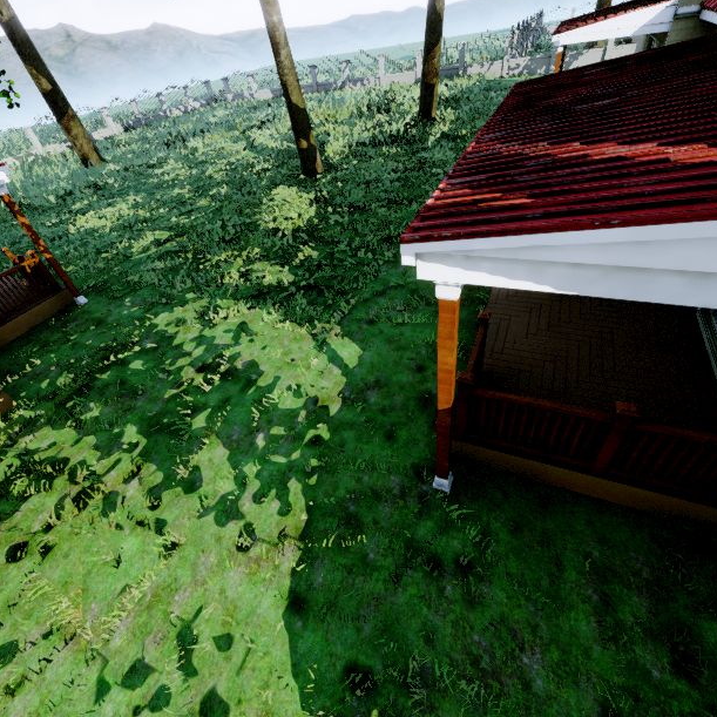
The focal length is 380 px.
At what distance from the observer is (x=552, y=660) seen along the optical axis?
325cm

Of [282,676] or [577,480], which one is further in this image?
[577,480]

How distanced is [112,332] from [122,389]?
222 cm

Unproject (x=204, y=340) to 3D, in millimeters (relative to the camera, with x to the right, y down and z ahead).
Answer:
(-3106, -357, 7549)

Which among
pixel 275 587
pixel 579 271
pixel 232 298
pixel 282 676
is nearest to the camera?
pixel 579 271

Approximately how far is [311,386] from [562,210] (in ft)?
14.9

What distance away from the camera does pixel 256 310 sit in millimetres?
8121

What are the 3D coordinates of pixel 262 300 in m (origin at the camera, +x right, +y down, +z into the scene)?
(-2.16, -1.29, 8.42)

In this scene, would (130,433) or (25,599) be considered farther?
(130,433)

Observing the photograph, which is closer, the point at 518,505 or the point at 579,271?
the point at 579,271

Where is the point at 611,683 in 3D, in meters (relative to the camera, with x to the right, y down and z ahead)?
(2.08, 2.67, 3.09)

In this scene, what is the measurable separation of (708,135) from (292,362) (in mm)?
5658

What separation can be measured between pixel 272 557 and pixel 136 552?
1.71 meters

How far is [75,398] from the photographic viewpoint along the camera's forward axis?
21.6 feet

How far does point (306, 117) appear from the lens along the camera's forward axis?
14.0m

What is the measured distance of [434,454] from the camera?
4920 millimetres

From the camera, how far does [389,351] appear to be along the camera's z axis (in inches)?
259

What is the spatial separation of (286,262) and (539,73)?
29.2m

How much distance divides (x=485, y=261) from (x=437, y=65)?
805 inches

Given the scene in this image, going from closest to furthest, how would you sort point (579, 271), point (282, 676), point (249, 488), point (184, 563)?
point (579, 271)
point (282, 676)
point (184, 563)
point (249, 488)

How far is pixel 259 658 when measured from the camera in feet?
11.6

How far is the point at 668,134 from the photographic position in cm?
274

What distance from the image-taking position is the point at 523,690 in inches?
123
